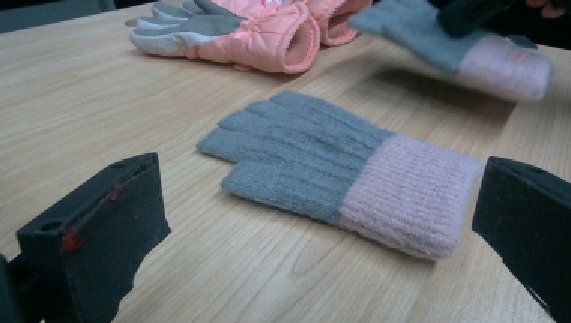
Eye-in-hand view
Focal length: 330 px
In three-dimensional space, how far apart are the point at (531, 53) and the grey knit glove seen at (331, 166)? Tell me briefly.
About 0.193 metres apart.

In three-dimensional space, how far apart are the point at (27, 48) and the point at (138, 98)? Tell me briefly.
About 0.199 metres apart.

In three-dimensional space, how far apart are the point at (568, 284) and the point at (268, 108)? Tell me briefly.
About 0.190 metres apart.

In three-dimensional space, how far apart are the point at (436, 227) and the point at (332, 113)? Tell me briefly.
About 0.111 metres apart.

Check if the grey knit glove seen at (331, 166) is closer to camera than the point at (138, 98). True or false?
true

